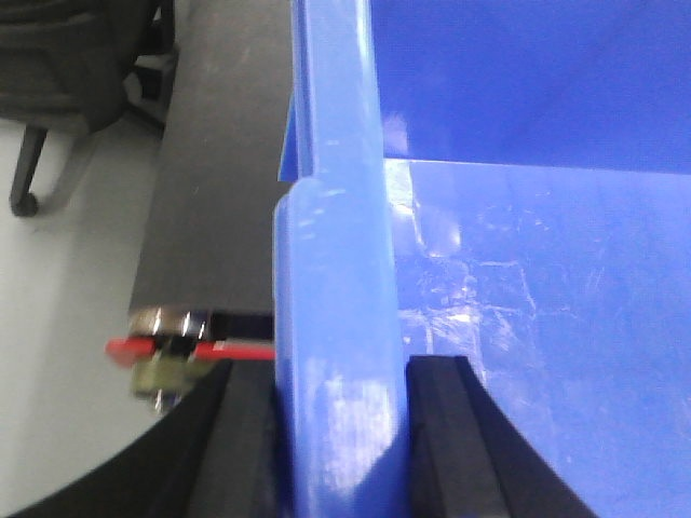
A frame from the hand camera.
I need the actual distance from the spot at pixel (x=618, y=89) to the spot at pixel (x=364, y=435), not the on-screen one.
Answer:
244mm
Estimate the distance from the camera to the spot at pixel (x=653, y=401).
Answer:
Depth: 289mm.
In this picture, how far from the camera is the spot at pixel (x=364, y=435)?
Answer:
Depth: 83mm.
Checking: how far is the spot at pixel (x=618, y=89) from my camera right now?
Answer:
Roughly 260mm.
